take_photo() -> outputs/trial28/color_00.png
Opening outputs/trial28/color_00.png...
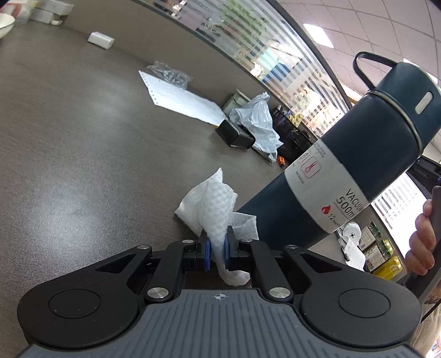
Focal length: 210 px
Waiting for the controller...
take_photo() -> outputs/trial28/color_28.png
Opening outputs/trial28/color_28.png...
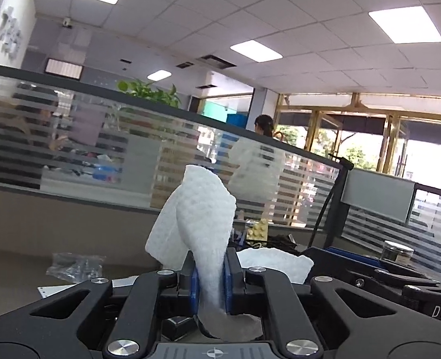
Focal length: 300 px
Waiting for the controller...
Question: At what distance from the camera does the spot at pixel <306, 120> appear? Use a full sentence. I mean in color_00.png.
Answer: The distance from the camera to the spot at pixel <306, 120> is 26.3 inches.

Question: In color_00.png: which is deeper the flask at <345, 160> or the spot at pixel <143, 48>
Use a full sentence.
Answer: Between the flask at <345, 160> and the spot at pixel <143, 48>, the greater distance from the camera belongs to the spot at pixel <143, 48>.

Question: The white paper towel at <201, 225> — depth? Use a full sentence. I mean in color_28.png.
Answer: The camera sees the white paper towel at <201, 225> at a depth of 5.0 inches.

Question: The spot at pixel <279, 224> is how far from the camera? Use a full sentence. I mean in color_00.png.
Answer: The range from the camera to the spot at pixel <279, 224> is 5.6 inches.

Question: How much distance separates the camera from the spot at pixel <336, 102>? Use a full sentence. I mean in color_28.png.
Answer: The spot at pixel <336, 102> has a depth from the camera of 180.9 inches.

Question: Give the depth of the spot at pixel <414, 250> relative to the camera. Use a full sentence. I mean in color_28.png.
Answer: The spot at pixel <414, 250> has a depth from the camera of 25.6 inches.

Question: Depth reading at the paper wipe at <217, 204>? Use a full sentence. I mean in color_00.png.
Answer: The range from the camera to the paper wipe at <217, 204> is 4.9 inches.

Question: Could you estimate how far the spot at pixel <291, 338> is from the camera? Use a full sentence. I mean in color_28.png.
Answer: The spot at pixel <291, 338> lies at roughly 2.4 inches from the camera.

